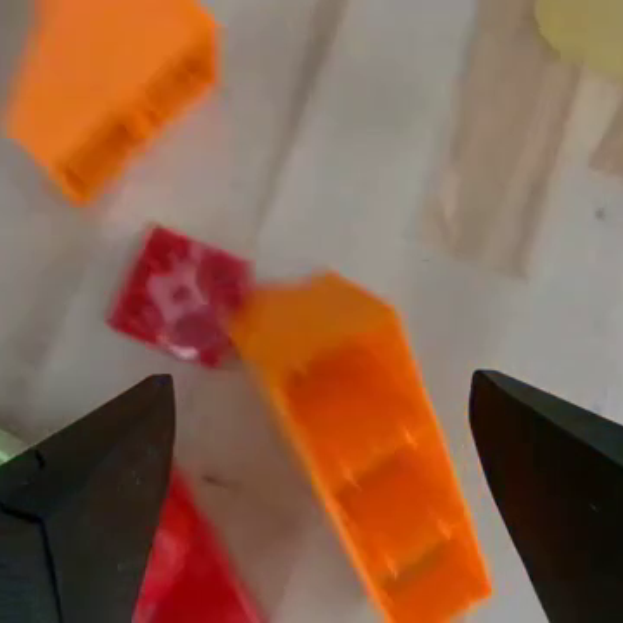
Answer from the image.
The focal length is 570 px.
### If you widened the canvas to add room next to the red block near (184, 293) on the side away from the long orange block near (362, 442), which edge would you extend, right or left?
left

### If I add a logo on one half, which half keeps it off the red block near (184, 293), right or left?
right

